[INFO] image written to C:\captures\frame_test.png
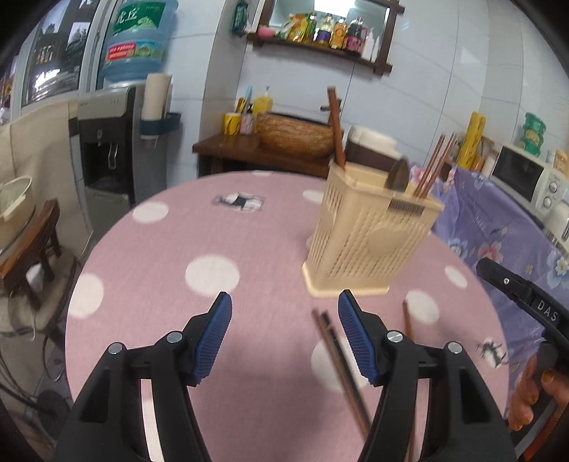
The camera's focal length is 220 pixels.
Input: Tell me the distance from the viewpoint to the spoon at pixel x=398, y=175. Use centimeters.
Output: Maybe 24.1 cm.
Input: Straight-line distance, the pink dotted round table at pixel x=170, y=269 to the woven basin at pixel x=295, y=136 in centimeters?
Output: 66.0 cm
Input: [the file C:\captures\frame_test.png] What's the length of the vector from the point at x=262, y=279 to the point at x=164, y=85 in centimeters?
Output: I get 69.4 cm.
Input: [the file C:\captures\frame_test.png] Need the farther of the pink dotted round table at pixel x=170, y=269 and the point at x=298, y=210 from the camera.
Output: The point at x=298, y=210 sits farther back.
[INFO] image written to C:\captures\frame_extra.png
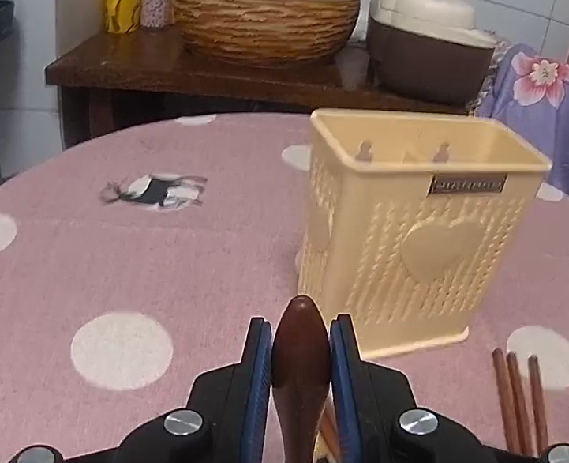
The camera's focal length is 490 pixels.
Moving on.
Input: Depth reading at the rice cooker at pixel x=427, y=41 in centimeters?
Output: That's 73.0 cm.
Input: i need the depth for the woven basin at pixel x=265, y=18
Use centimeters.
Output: The woven basin at pixel x=265, y=18 sits about 77.0 cm away.
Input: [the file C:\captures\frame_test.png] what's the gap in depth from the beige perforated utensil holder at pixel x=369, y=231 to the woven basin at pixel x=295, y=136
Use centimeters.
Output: 52.1 cm, approximately.
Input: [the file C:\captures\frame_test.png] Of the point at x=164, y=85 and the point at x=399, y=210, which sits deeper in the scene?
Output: The point at x=164, y=85 is more distant.
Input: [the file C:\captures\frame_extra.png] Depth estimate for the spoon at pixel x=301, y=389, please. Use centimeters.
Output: About 11.7 cm.
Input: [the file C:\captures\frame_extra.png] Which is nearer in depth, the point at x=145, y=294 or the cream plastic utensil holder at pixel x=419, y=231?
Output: The cream plastic utensil holder at pixel x=419, y=231 is the nearer one.
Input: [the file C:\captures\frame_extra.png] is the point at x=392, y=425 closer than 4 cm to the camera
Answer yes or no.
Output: no
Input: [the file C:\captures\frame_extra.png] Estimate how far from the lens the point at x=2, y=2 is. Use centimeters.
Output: 72.4 cm from the camera.
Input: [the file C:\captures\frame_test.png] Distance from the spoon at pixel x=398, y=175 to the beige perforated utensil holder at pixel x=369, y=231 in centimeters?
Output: It's about 9.3 cm.
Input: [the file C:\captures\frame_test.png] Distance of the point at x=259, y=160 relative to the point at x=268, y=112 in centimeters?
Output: 36.7 cm or so.
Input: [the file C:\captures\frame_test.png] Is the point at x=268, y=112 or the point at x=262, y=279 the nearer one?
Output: I'd say the point at x=262, y=279.
